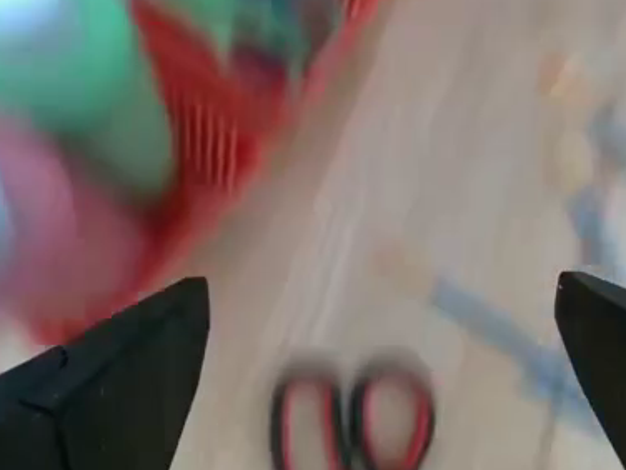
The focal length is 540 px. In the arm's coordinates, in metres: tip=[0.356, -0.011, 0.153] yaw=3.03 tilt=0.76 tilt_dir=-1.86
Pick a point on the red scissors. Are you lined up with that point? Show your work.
Red scissors: at (358, 425)
Where the gripper would land if it went straight down: (297, 366)
Gap right in the picture: about 0.029 m
Gap up in the picture: about -0.026 m
Picture right, in the arm's axes = (cos(yaw), sin(yaw)) = (cos(3.03), sin(3.03)) = (-0.994, 0.111)
Picture up, in the arm's axes = (-sin(yaw), cos(yaw)) = (-0.111, -0.994)
Move = gap right * picture right + gap up * picture up = 0.029 * (-0.994, 0.111) + (-0.026) * (-0.111, -0.994) = (-0.026, 0.029) m
Target = tip + move = (0.356, -0.011) + (-0.026, 0.029) = (0.330, 0.018) m
Length of the move = sqrt((-0.026)^2 + 0.029^2) = 0.039 m
Lined up (within 0.02 m)? 0.039 >= 0.02, so no
